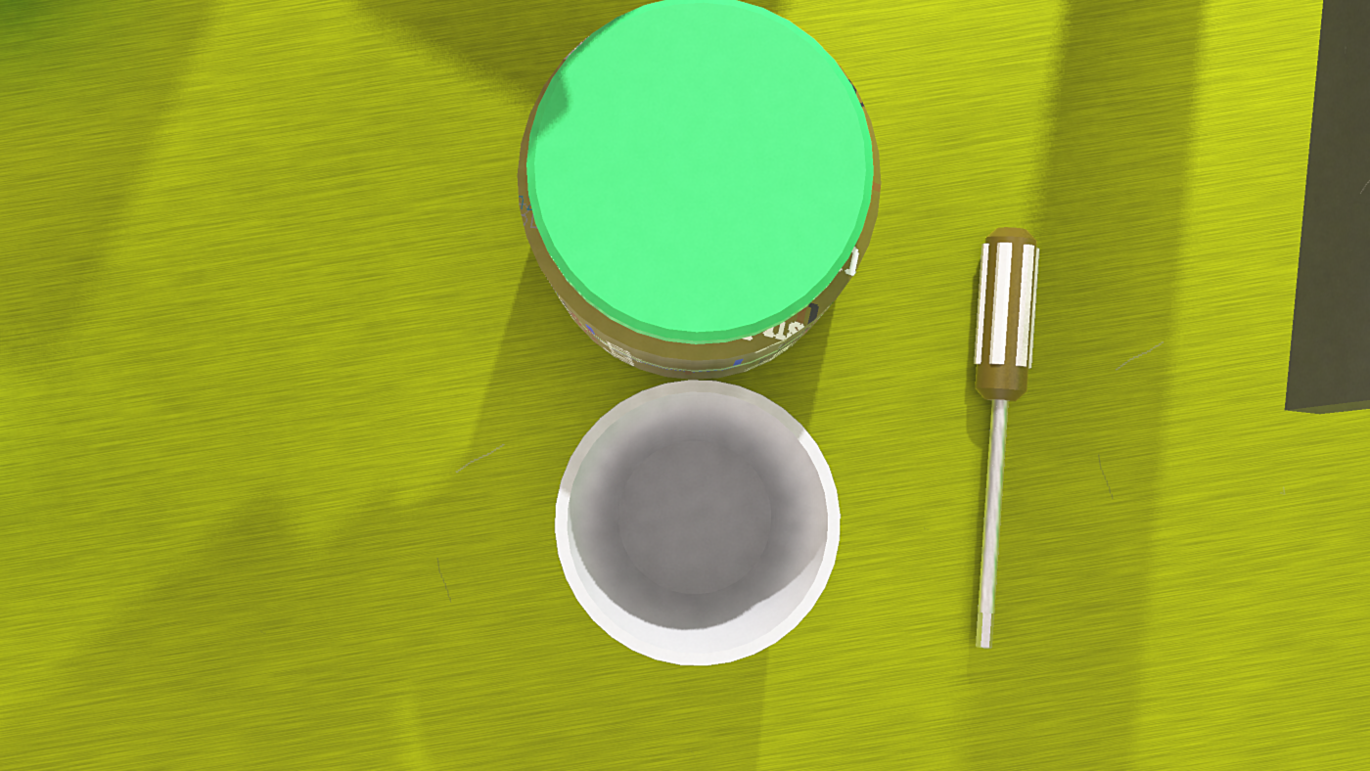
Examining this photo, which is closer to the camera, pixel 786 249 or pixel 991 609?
pixel 786 249

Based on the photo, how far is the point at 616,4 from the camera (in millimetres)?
610

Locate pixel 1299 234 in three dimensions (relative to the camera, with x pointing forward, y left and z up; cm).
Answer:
(60.7, -18.0, 4.4)

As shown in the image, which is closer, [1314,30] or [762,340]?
[762,340]

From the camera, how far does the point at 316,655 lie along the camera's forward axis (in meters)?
0.600

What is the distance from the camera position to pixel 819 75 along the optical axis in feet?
1.607

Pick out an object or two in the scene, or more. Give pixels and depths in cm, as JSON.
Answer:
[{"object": "screwdriver", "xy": [1001, 378], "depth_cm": 59.0}]

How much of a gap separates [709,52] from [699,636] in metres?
0.153

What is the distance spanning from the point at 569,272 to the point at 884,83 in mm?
161

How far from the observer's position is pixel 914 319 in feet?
1.987

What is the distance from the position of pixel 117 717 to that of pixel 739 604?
0.185 metres

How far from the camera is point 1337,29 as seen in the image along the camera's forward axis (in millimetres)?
456

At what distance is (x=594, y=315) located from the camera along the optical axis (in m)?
0.505

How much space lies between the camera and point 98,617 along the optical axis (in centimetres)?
60.0

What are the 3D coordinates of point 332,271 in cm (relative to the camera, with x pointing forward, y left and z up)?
(60.6, 10.3, 3.3)

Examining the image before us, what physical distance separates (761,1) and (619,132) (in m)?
0.138

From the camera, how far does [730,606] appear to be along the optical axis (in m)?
0.571
